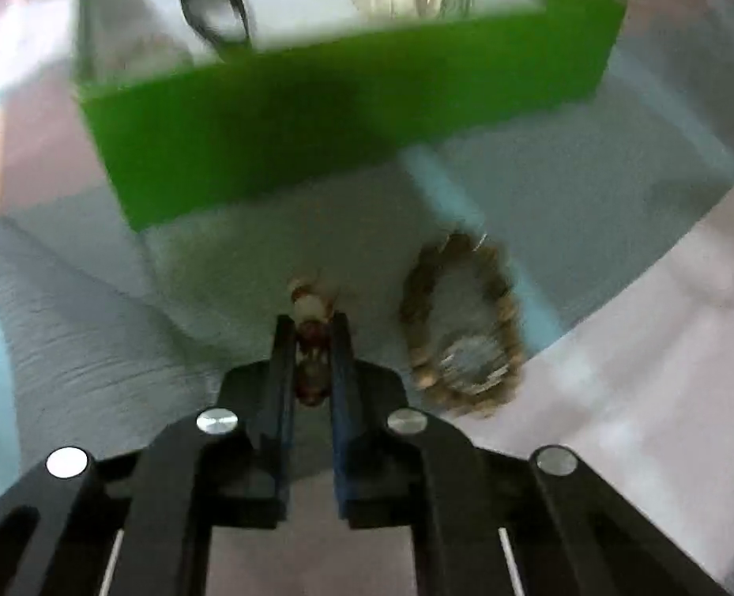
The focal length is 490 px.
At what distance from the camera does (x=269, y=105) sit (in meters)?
0.160

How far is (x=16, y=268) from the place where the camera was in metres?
0.162

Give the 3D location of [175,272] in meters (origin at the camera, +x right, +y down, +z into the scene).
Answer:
(-0.074, -0.008, 0.177)

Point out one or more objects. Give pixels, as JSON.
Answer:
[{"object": "red-and-cream bead bracelet", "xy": [308, 312]}, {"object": "brown bead bracelet", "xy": [466, 328]}]

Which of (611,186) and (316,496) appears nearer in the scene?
(316,496)

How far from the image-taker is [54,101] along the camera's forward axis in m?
0.219

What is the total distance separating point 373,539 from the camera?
13.8cm

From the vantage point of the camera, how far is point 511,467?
0.082 m

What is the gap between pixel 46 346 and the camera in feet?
0.494

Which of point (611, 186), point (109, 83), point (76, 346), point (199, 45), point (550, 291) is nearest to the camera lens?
point (109, 83)

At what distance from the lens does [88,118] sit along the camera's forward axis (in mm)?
128

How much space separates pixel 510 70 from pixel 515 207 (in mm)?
66

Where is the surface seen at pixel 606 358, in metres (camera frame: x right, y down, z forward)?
(0.095, 0.028, 0.177)

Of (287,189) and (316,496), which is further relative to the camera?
(287,189)

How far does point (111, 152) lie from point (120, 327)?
63mm

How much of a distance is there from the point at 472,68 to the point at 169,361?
0.564 feet

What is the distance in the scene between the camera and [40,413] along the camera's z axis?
140 mm

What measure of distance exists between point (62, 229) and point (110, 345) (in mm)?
66
